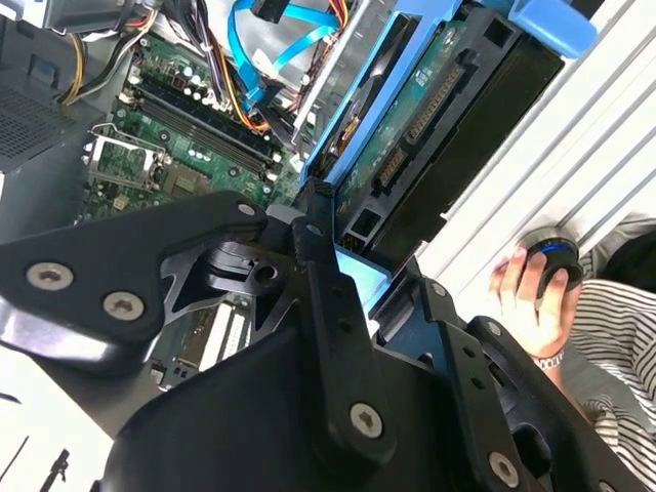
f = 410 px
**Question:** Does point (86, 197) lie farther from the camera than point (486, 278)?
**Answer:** no

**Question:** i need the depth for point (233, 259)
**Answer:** around 0.107 m

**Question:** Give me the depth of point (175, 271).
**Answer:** around 0.092 m

